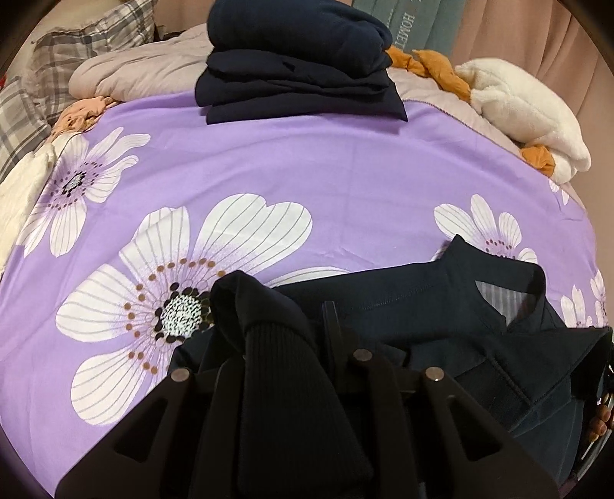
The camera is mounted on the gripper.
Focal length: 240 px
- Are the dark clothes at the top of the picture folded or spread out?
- Folded and stacked
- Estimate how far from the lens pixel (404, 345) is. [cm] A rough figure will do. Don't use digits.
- Fifteen centimetres.
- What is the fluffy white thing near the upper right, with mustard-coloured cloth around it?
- It looks like a soft white cushion or a bundled piece of fabric.
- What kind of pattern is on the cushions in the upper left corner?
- A plaid check
